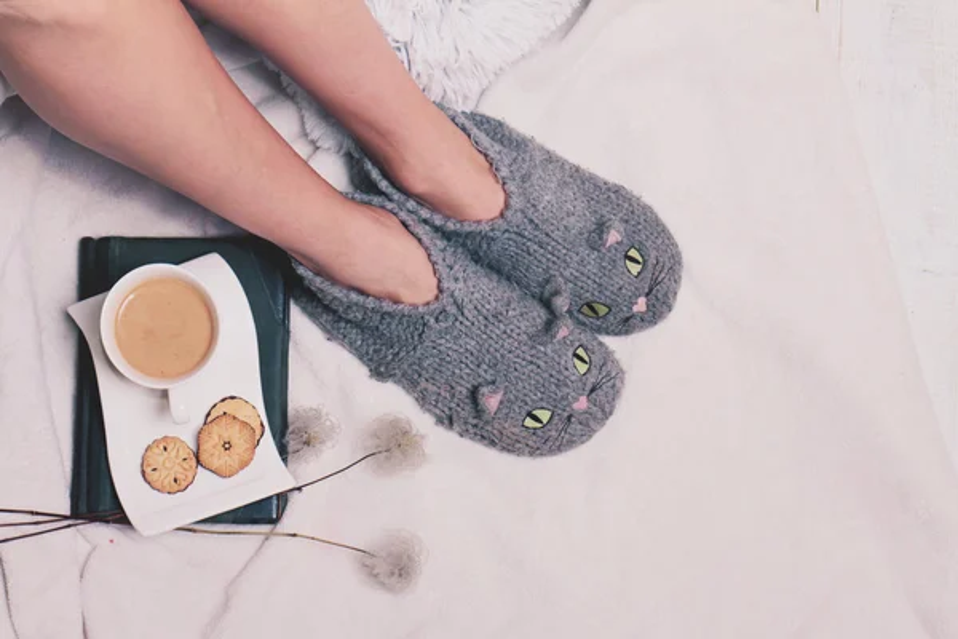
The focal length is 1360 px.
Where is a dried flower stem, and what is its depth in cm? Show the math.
Location: (275, 535)
Endpoints: (176, 529), (372, 555)
Size in the image = √((372 − 176)² + (555 − 529)²) = 198 px
Actual size ≈ 14.3 cm
Depth = focal length × actual size / size in the image = 1360 × 14.3 / 198 = 98.2 cm
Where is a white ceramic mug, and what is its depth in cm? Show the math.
Location: (112, 333)
Endpoints: (139, 267), (176, 422)
Size in the image = √((176 − 139)² + (422 − 267)²) = 159 px
Actual size ≈ 10.6 cm
Depth = focal length × actual size / size in the image = 1360 × 10.6 / 159 = 90.7 cm
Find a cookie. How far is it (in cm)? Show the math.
Location: (225, 444)
Endpoints: (216, 473), (237, 417)
Size in the image = √((237 − 216)² + (473 − 417)²) = 60 px
Actual size ≈ 4.1 cm
Depth = focal length × actual size / size in the image = 1360 × 4.1 / 60 = 92.9 cm
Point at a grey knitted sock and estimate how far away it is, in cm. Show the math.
Location: (476, 352)
Endpoints: (294, 265), (607, 416)
Size in the image = √((607 − 294)² + (416 − 265)²) = 348 px
Actual size ≈ 24.8 cm
Depth = focal length × actual size / size in the image = 1360 × 24.8 / 348 = 96.9 cm
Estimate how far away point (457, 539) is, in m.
0.995
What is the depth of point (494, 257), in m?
0.982
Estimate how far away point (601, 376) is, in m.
0.990
